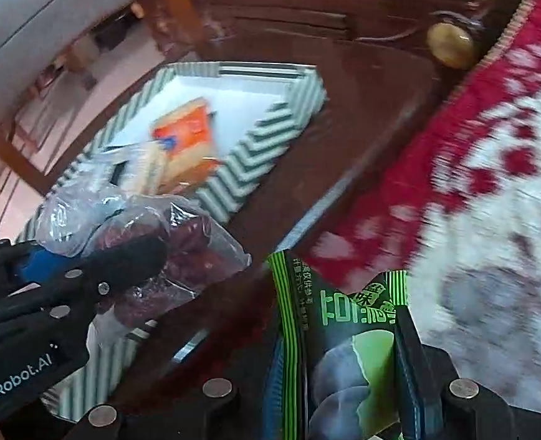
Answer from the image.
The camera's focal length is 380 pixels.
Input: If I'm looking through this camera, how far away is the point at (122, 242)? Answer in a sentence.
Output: The point at (122, 242) appears at a camera distance of 0.159 meters.
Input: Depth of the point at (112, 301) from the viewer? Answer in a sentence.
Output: From where the picture was taken, the point at (112, 301) is about 0.152 meters away.
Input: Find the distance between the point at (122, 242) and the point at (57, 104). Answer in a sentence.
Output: The point at (122, 242) and the point at (57, 104) sit about 2.403 meters from each other.
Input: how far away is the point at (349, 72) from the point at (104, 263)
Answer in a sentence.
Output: The estimated distance from the point at (349, 72) to the point at (104, 263) is 0.281 meters.
